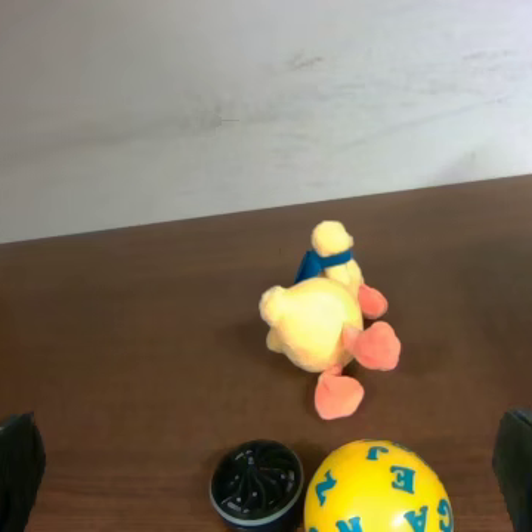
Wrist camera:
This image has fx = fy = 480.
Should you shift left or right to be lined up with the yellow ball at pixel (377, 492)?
right
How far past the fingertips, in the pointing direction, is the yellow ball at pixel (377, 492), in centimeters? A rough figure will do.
7 cm
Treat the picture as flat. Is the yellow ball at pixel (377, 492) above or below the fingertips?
below
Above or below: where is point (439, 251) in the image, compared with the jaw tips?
above
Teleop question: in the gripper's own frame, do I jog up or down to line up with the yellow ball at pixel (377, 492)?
down
